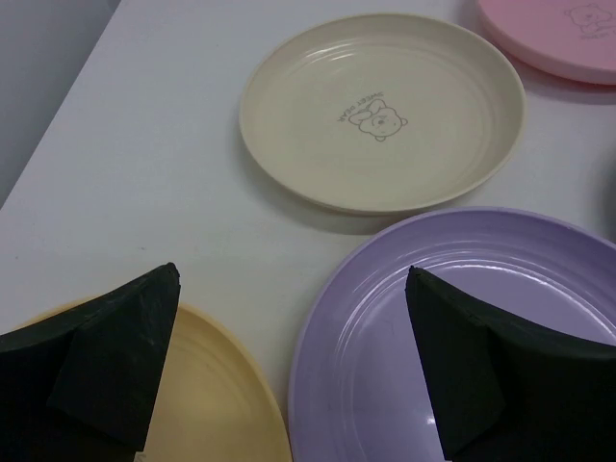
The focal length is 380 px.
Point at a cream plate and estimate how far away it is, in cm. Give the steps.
Location: (375, 113)
Endpoints: (240, 113), (524, 113)
Size in the image = 524 - 240 = 284 px
Real size ≈ 19.7 cm
Distance from the camera = focal length × real size / size in the image = 380 × 19.7 / 284 = 26.4 cm
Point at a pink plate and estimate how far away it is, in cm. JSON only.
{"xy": [565, 38], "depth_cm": 30.6}
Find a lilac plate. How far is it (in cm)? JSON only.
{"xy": [360, 408], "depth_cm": 18.3}
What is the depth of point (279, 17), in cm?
37.1
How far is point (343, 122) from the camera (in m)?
0.28
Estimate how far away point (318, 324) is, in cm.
19.6
